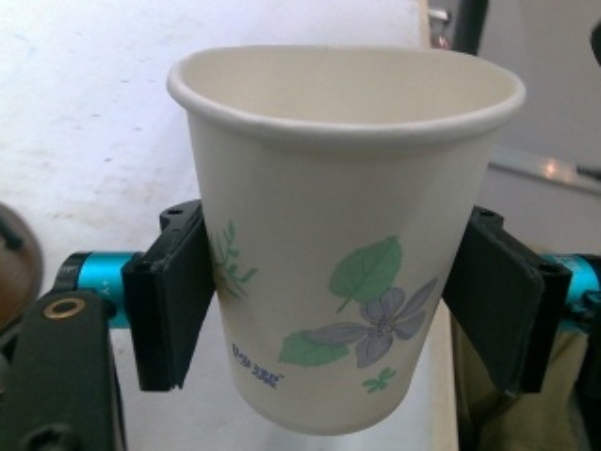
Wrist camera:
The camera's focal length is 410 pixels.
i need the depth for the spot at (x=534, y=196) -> Approximately 1112 mm.
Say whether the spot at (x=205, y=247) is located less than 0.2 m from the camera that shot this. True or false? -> True
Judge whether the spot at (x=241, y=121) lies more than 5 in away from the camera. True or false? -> False
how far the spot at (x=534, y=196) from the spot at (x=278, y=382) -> I get 1209 mm.
